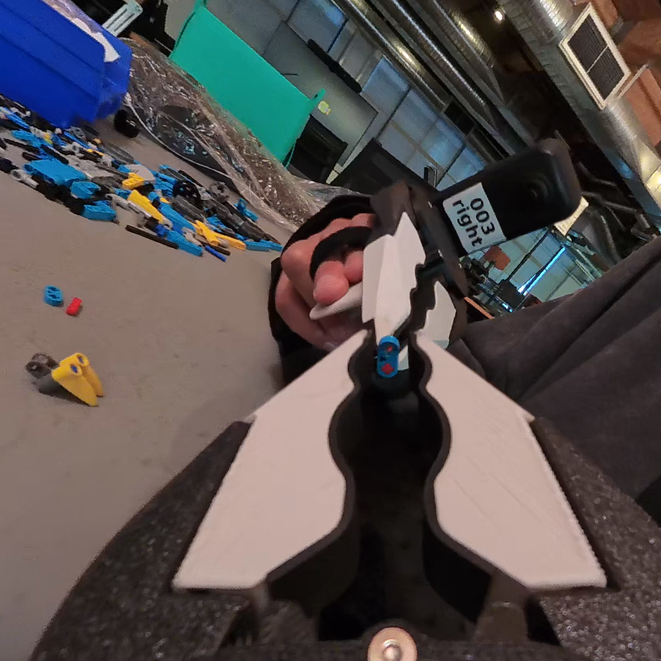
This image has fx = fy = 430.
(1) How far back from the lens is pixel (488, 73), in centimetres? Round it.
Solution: 510 cm.
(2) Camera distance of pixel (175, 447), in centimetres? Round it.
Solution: 23 cm.
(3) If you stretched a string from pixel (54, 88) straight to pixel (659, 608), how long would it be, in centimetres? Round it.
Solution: 64 cm.
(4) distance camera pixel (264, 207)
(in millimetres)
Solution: 857 mm.
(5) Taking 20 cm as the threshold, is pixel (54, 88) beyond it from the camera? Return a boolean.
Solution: True
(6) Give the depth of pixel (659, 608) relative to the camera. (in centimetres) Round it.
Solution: 5 cm.
